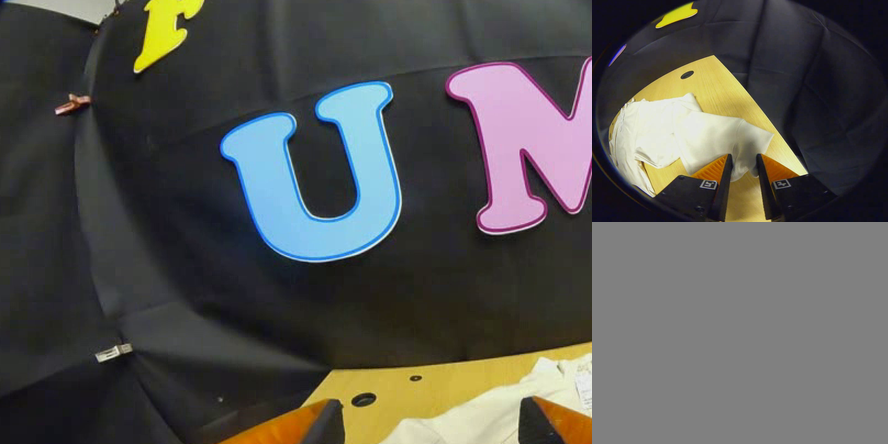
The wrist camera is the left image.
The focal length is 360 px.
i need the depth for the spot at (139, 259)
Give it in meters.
Approx. 0.837 meters
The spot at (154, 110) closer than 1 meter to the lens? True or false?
True
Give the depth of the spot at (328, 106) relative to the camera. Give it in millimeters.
Approx. 572 millimeters
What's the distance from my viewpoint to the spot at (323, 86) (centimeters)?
Approx. 57.4 centimeters
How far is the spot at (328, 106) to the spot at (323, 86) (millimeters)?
Approx. 44 millimeters
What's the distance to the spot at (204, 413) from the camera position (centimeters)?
Approx. 79.3 centimeters
